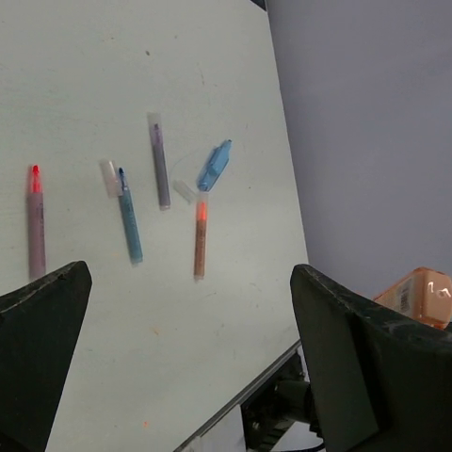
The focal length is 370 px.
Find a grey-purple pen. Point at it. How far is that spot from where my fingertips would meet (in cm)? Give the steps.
Where the fingertips would meet: pixel (188, 271), depth: about 14.9 cm
Grey-purple pen: pixel (155, 131), depth: about 45.5 cm
Ahead = object depth - fingertip depth = 45.5 - 14.9 = 30.6 cm
Right of the fingertips: about -5.2 cm
Down from the fingertips: about -13.8 cm
Total distance = sqrt(ahead^2 + right^2 + down^2) = sqrt(30.6^2 + (-5.2)^2 + (-13.8)^2) = 34.0 cm
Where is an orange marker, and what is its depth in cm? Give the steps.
Location: (203, 197)
Opposite edges: (199, 279), (202, 191)
Size in pixels = sqrt((202 - 199)^2 + (279 - 191)^2) = 88 px
Physical size: about 12.2 cm
Distance = focal length * physical size / size in pixels = 370 * 12.2 / 88 = 51.3 cm
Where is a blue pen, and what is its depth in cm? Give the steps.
Location: (126, 206)
Opposite edges: (118, 169), (137, 263)
Size in pixels = sqrt((137 - 118)^2 + (263 - 169)^2) = 96 px
Physical size: about 10.6 cm
Distance = focal length * physical size / size in pixels = 370 * 10.6 / 96 = 40.9 cm
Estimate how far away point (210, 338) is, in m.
0.504
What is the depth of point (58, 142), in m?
0.355
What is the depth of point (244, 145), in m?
0.625
